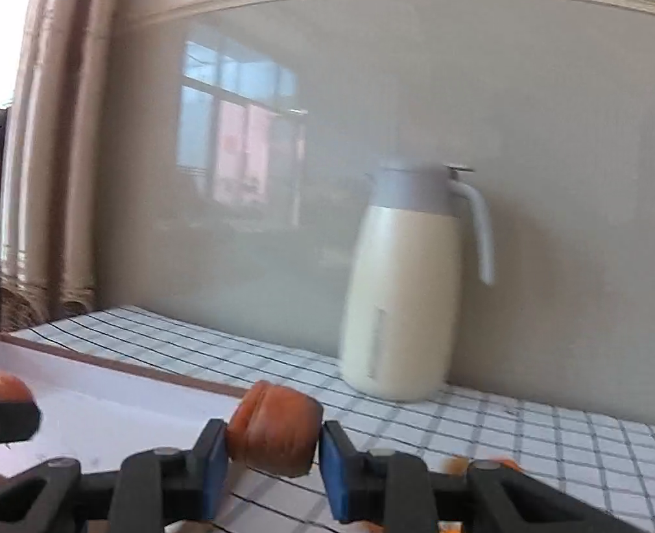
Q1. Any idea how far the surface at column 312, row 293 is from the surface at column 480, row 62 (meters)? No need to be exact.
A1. about 0.41 m

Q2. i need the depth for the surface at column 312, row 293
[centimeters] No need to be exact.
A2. about 71 cm

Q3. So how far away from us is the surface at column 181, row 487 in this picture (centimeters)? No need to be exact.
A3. about 9 cm

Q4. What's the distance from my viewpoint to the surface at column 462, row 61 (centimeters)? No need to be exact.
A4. about 61 cm

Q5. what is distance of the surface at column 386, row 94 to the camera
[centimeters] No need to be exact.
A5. about 65 cm

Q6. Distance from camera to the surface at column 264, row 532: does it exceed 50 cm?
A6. no

